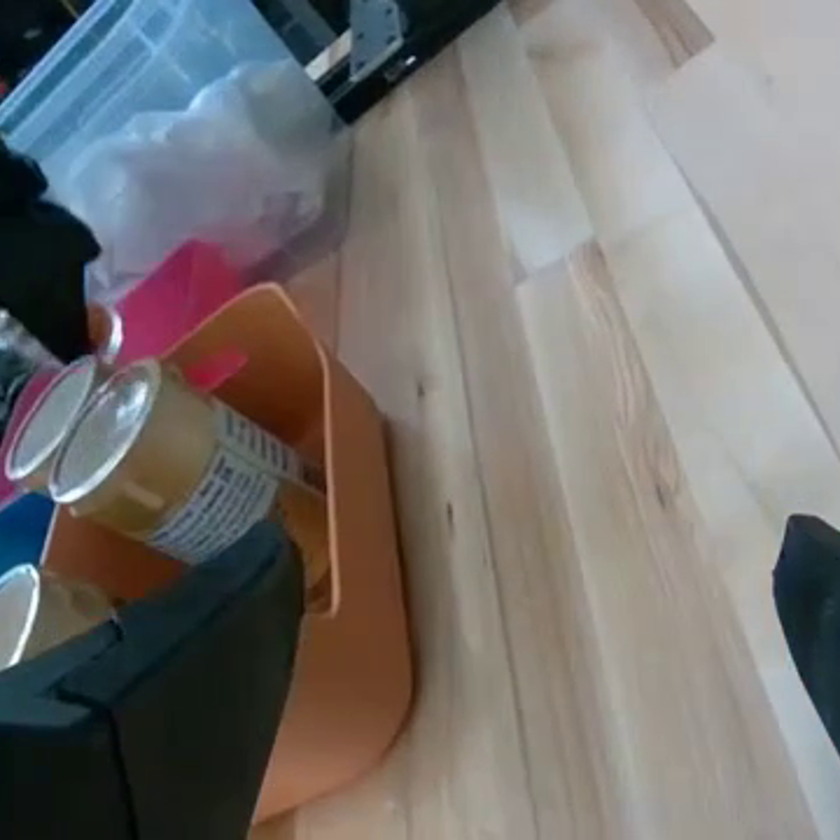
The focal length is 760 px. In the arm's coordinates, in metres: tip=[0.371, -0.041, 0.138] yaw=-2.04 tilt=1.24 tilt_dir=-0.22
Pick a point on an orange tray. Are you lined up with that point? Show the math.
Orange tray: pixel (292, 388)
Going straight down, the gripper lands at: (817, 812)
Error right in the picture ≈ -0.171 m
Error up in the picture ≈ 0.217 m
Picture right, in the arm's axes = (cos(yaw), sin(yaw)) = (cos(-2.04), sin(-2.04)) = (-0.452, -0.892)
Picture up, in the arm's axes = (-sin(yaw), cos(yaw)) = (0.892, -0.452)
Move = error right * picture right + error up * picture up = -0.171 * (-0.452, -0.892) + 0.217 * (0.892, -0.452) = (0.271, 0.054) m
Target = tip + move = (0.371, -0.041) + (0.271, 0.054) = (0.642, 0.013) m
Length of the move = sqrt(0.271^2 + 0.054^2) = 0.276 m
Lined up (within 0.02 m)? 0.276 >= 0.02, so no
